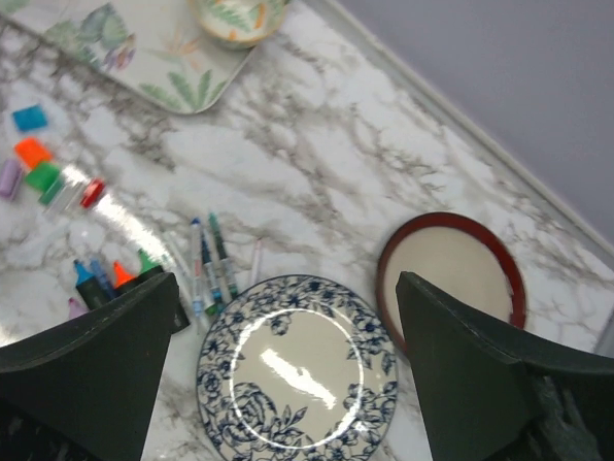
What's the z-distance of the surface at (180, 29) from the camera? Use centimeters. 53.1 cm
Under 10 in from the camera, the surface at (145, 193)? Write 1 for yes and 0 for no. 0
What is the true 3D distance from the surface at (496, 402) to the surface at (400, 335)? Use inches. 16.4 in
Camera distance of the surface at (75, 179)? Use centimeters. 45.5 cm
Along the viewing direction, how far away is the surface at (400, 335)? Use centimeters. 47.0 cm
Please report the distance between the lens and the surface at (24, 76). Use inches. 18.7 in
